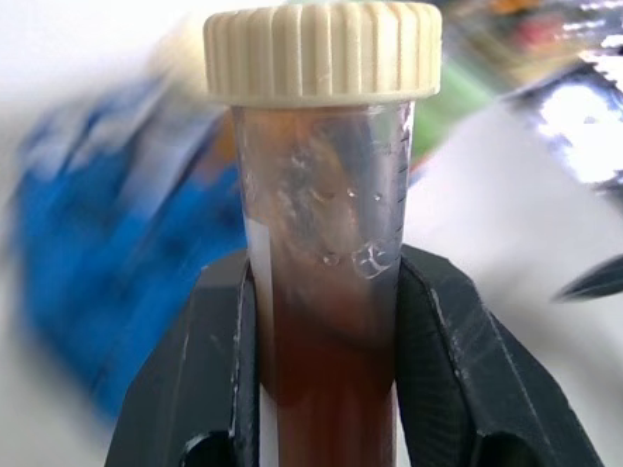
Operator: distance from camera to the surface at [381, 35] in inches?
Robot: 2.7 inches
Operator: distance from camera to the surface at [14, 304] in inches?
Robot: 8.8 inches
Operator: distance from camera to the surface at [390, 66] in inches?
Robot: 2.8 inches
